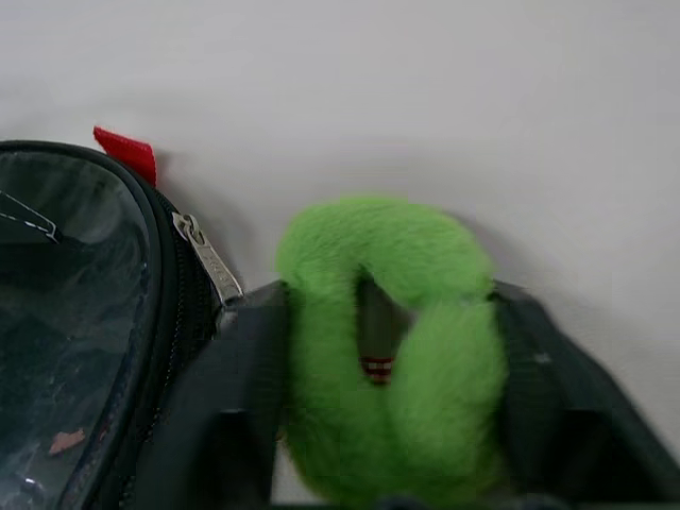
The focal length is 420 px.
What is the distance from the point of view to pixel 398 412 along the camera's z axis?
76mm

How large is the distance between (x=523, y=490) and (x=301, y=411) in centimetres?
4.0

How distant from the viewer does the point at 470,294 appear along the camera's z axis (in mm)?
81

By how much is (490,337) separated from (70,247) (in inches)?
4.74

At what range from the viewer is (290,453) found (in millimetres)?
81

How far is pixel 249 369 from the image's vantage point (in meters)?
0.07

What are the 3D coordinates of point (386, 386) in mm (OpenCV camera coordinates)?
(11, 27, 85)

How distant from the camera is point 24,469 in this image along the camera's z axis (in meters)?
0.09

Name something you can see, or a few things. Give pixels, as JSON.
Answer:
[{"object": "lime-green ring tag", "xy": [398, 340]}]

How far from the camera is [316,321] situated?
0.285 feet

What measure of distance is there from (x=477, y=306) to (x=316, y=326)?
32mm

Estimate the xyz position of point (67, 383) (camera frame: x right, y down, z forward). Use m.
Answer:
(-0.065, 0.031, 0.102)

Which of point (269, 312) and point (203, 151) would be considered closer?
point (269, 312)

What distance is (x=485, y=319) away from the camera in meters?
0.08

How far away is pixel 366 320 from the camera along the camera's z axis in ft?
0.33

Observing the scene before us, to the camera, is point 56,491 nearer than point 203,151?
Yes

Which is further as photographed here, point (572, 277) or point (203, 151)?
point (203, 151)
